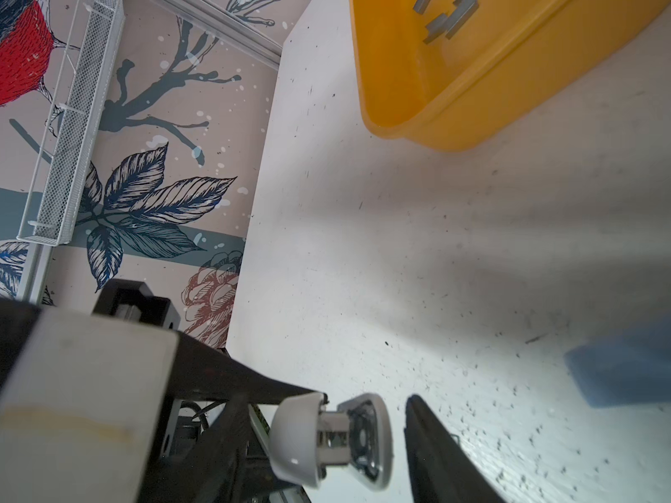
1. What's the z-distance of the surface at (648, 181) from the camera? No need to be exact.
It's about 5 inches away.
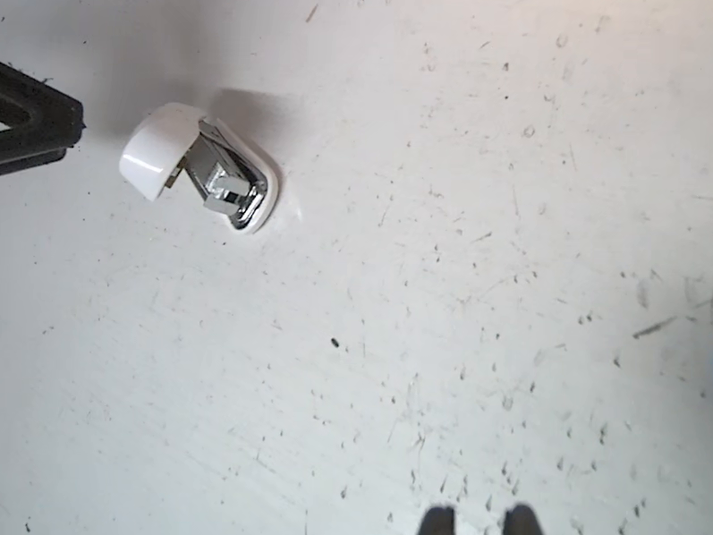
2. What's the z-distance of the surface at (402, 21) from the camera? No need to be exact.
It's about 9 inches away.
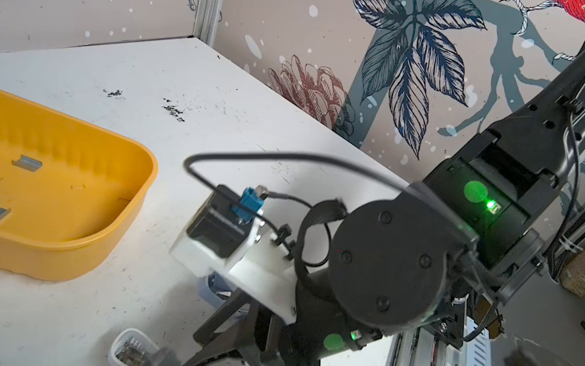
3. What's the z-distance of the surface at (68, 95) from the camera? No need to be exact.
It's about 22 inches away.
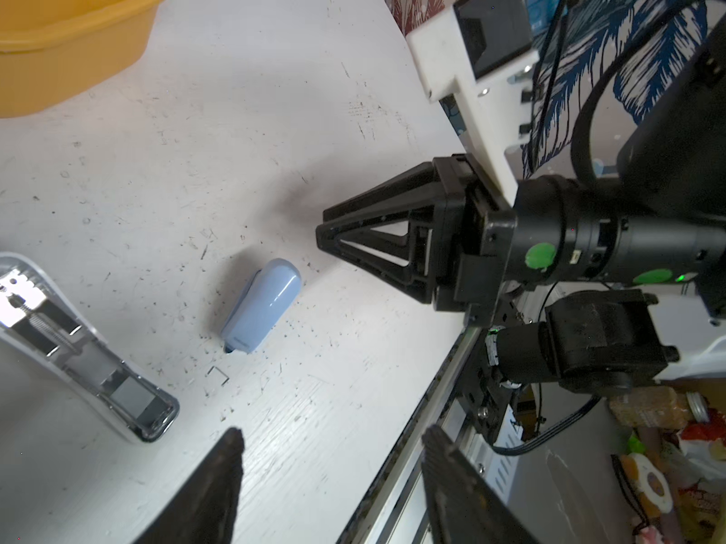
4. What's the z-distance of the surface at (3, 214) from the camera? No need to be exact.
It's about 6 inches away.
